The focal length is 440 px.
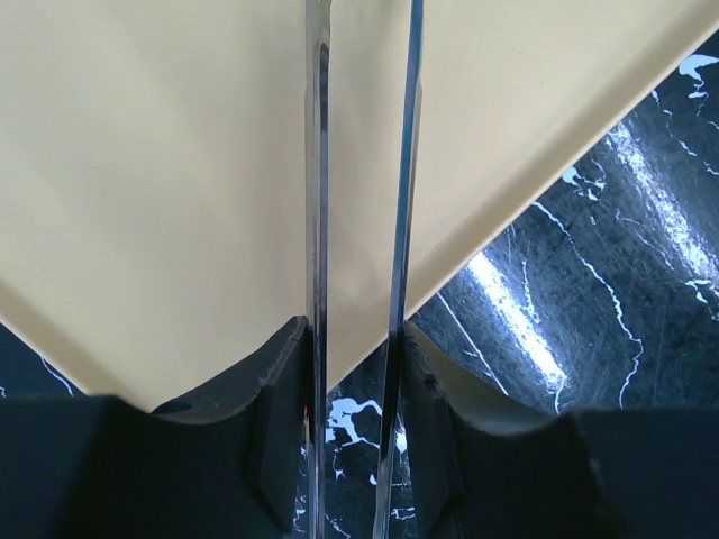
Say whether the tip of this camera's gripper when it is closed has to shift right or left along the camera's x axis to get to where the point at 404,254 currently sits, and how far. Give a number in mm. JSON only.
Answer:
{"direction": "right", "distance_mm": 19}

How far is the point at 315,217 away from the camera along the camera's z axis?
0.17 m

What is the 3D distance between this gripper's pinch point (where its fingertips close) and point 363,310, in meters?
0.03

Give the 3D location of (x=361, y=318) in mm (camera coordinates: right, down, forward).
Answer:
(0, 18, 179)

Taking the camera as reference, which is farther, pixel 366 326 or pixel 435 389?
pixel 366 326

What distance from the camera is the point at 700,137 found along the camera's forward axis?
0.16 meters

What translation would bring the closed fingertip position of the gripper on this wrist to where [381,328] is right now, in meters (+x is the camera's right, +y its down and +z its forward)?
(0.010, 0.003, 0.027)

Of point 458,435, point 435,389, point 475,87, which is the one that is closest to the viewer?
point 458,435

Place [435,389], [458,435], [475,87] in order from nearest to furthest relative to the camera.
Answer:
[458,435], [435,389], [475,87]

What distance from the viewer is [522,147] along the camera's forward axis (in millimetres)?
163

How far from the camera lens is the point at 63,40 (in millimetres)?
162

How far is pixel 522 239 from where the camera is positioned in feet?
0.57

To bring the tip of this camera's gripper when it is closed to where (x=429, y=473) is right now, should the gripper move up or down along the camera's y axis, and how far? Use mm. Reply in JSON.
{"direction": "down", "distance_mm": 23}

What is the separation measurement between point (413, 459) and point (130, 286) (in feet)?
0.44

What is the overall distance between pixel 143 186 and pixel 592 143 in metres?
0.17

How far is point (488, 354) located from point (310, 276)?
0.266 feet

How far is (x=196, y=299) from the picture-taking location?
0.18 meters

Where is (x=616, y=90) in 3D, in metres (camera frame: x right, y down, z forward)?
(0.092, -0.066, 0.156)

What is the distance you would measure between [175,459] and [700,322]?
0.21m

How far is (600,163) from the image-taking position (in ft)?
0.55

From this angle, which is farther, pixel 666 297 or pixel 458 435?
pixel 666 297

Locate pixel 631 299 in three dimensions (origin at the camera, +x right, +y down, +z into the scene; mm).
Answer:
(111, 10, 177)

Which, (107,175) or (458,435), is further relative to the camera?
(107,175)

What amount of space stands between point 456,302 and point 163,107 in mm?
138

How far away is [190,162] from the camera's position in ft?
0.56

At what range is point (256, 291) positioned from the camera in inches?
7.09

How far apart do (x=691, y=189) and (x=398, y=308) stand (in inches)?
4.83
